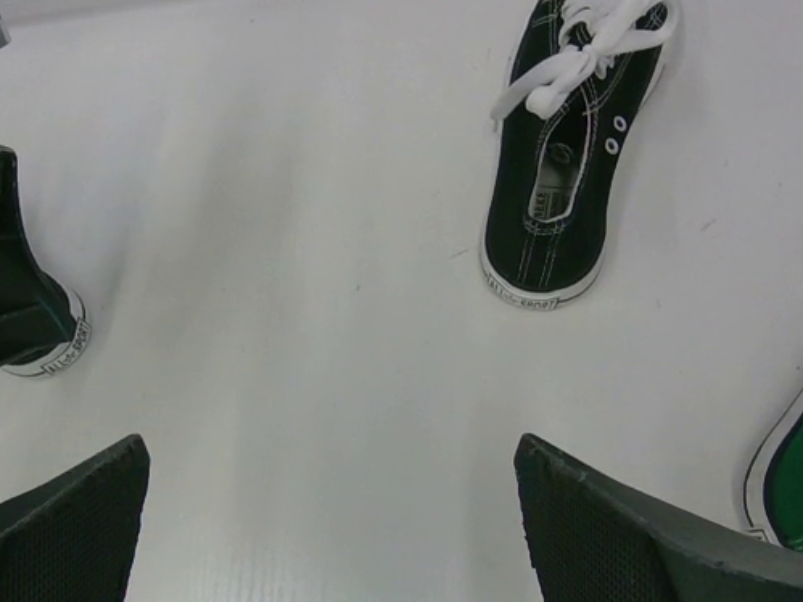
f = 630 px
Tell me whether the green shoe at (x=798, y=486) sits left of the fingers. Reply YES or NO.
NO
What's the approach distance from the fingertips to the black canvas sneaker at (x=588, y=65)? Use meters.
0.214 m
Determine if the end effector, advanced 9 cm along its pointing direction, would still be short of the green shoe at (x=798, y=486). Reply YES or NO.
NO
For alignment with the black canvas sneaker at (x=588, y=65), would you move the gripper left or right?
right
